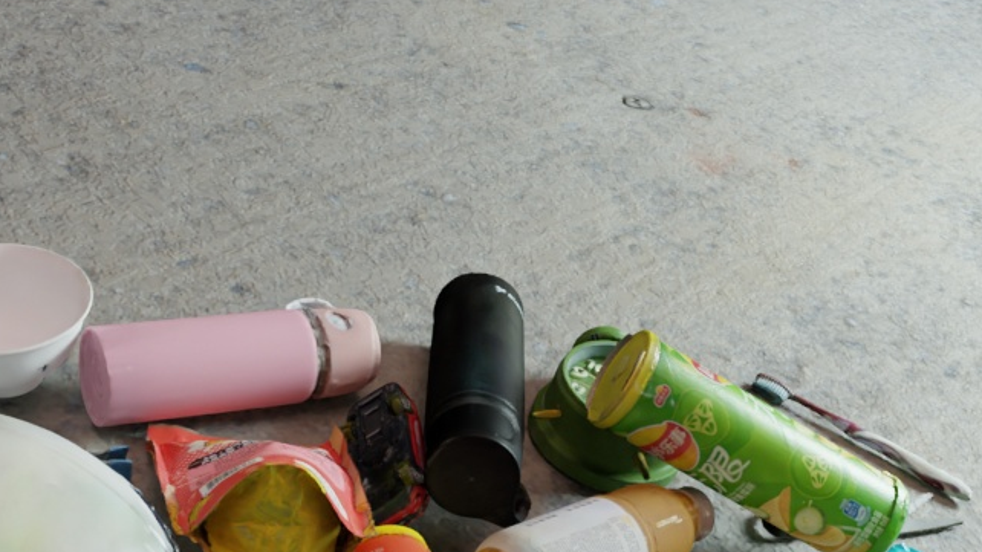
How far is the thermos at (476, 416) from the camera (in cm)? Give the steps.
Opposite edges: (472, 273), (480, 520)
Physical size across the line of sight ≈ 16.8 cm
Size in the image = sqrt((480 - 472)^2 + (520 - 273)^2) = 247 px
Focal length ≈ 1400 px
Depth = focal length * physical size / size in the image = 1400 * 16.8 / 247 = 95.2 cm
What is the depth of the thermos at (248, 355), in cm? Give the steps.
Opposite edges: (79, 380), (380, 342)
Physical size across the line of sight ≈ 20.4 cm
Size in the image = sqrt((380 - 79)^2 + (380 - 342)^2) = 303 px
Depth = focal length * physical size / size in the image = 1400 * 20.4 / 303 = 94.3 cm
